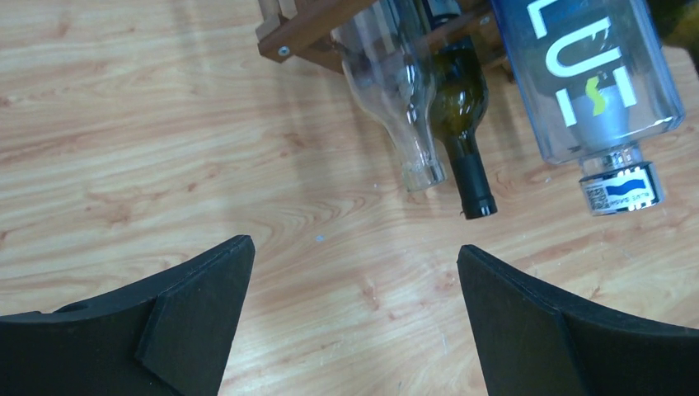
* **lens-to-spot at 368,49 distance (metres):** 0.243
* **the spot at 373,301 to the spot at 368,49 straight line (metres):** 0.245
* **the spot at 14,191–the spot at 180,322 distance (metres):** 0.349
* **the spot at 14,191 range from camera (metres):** 0.316
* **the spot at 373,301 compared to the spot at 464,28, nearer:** spot at 464,28
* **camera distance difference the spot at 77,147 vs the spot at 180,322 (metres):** 0.243
